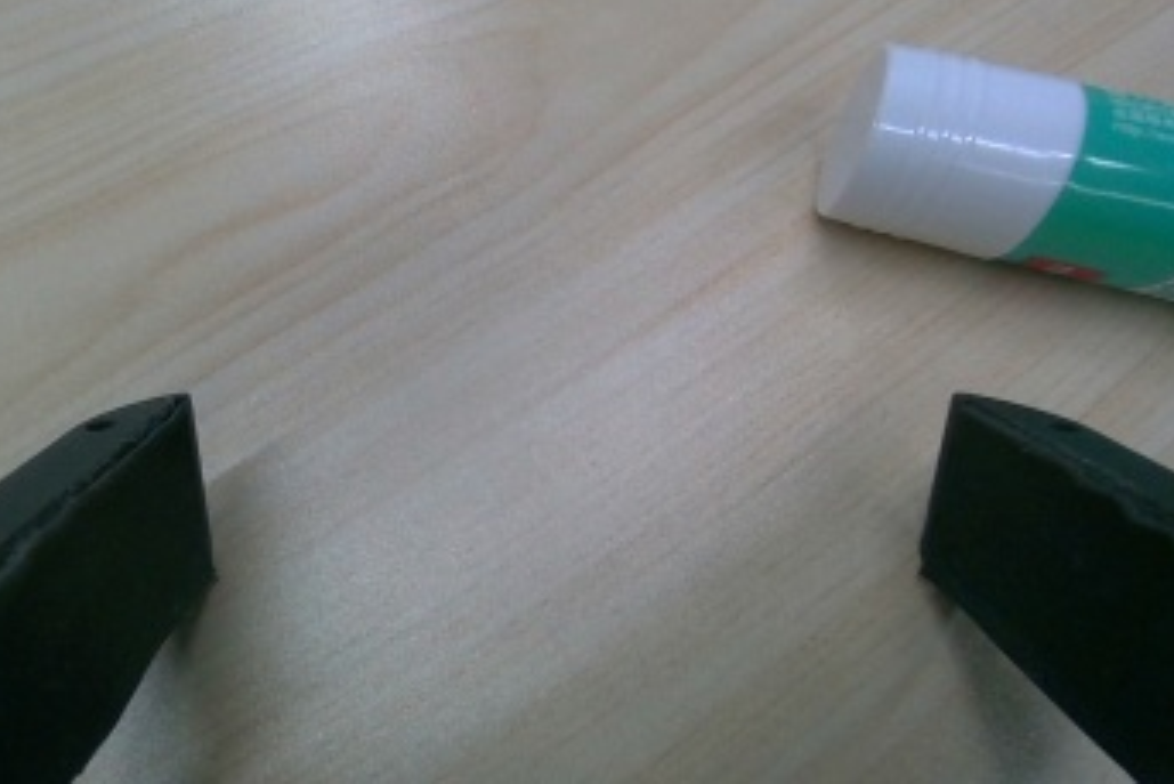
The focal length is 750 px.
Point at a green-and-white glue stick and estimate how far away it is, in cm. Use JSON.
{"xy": [1014, 166], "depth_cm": 10.1}
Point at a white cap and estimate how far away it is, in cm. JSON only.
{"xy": [960, 128], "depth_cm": 10.1}
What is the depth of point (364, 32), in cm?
14.4
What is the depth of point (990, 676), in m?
0.092
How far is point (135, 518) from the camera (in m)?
0.071
